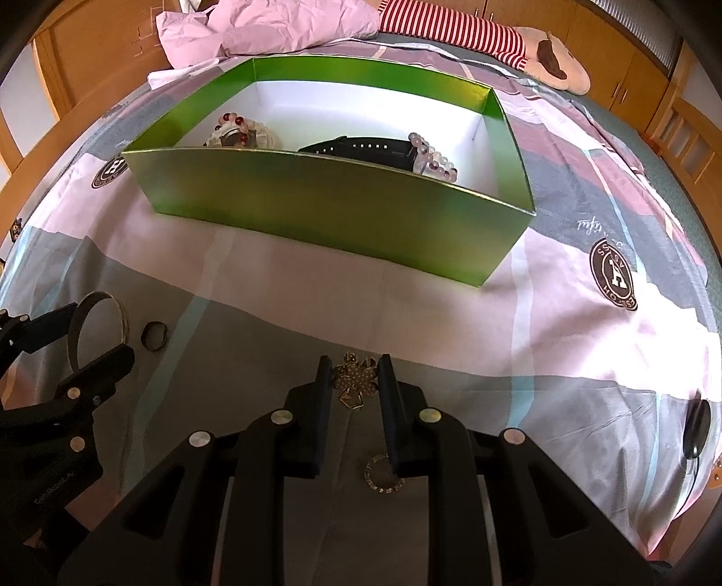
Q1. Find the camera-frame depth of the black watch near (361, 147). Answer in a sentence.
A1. The black watch near (361, 147) is at a depth of 21.5 cm.

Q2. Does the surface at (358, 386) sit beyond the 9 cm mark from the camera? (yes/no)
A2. yes

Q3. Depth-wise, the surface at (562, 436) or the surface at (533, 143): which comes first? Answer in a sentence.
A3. Of the surface at (562, 436) and the surface at (533, 143), nearest the camera position is the surface at (562, 436).

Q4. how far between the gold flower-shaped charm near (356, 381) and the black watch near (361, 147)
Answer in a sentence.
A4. The gold flower-shaped charm near (356, 381) and the black watch near (361, 147) are 19.1 cm apart.

